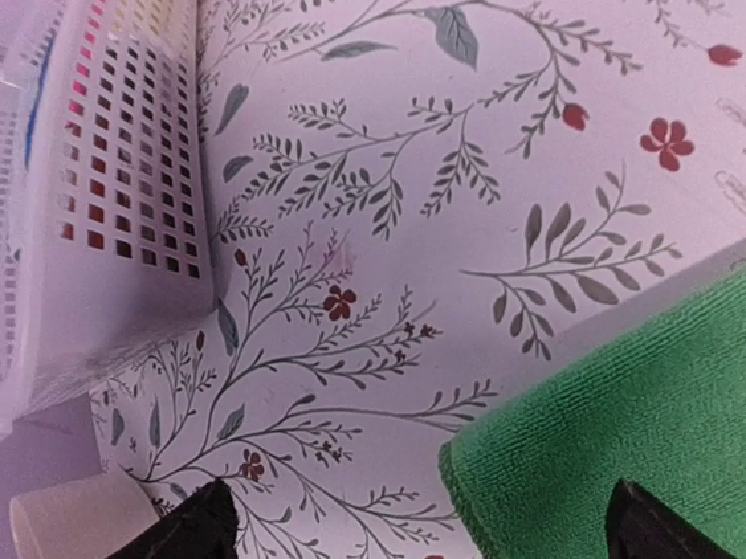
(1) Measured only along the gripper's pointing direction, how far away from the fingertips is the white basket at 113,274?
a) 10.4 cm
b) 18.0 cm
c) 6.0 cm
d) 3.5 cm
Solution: c)
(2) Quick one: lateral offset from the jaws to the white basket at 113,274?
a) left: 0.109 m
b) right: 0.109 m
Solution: a)
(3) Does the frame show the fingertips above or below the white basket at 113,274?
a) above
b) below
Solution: b)
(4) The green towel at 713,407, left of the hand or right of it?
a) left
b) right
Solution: b)
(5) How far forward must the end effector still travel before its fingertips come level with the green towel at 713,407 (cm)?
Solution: 1.5 cm
